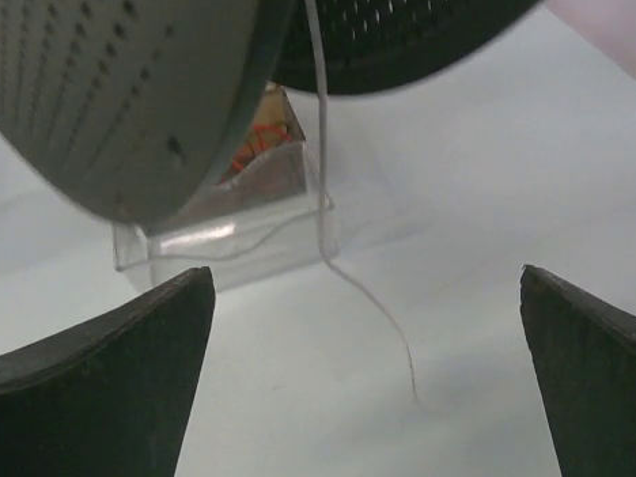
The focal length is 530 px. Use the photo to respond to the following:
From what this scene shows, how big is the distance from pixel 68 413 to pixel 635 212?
0.48 m

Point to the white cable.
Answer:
(322,186)

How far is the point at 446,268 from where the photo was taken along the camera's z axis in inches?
16.85

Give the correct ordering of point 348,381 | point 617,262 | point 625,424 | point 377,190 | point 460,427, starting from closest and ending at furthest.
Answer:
point 625,424 → point 460,427 → point 348,381 → point 617,262 → point 377,190

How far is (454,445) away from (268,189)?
0.852 ft

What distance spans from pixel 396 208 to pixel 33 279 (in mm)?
317

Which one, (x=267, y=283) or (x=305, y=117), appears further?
(x=305, y=117)

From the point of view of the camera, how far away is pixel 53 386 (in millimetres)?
80

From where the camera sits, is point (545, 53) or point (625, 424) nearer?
point (625, 424)

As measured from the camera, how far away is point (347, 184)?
50.2cm

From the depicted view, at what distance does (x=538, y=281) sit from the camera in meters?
0.13

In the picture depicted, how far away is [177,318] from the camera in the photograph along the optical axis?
127 millimetres

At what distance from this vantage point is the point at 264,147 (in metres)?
0.47

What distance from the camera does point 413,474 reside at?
1.090ft

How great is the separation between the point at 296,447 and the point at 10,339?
0.25 m

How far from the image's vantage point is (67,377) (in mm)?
84

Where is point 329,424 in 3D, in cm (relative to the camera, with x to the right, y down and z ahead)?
(0.8, 12.4, 36.0)

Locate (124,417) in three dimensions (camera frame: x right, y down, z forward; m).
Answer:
(-0.035, 0.033, 0.101)
